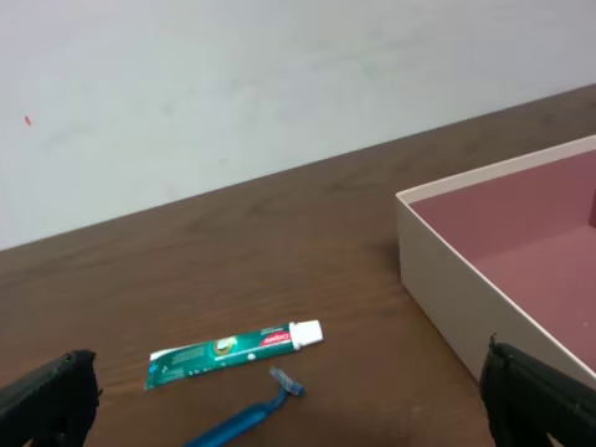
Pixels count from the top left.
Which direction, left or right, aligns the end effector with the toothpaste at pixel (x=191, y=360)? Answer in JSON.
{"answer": "left"}
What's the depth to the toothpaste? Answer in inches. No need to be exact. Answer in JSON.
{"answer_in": 13}
